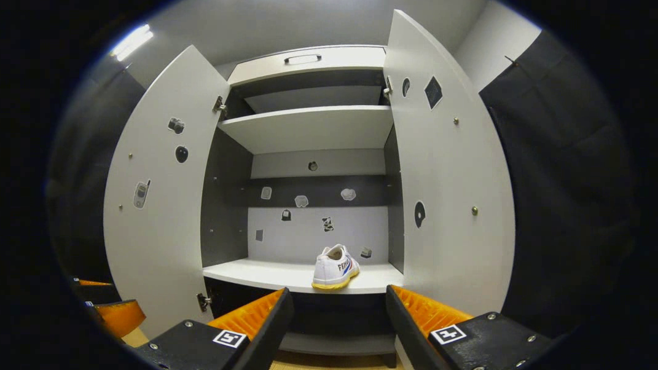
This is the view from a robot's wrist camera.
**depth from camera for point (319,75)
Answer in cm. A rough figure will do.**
It's about 50 centimetres away.

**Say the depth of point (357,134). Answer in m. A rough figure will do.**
Depth: 0.60 metres.

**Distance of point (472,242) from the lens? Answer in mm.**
I'd say 132 millimetres.

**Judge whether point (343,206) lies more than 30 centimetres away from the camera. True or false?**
true

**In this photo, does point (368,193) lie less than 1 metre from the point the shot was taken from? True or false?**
true

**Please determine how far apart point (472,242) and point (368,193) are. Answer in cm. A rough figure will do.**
Around 54 centimetres, point to point.

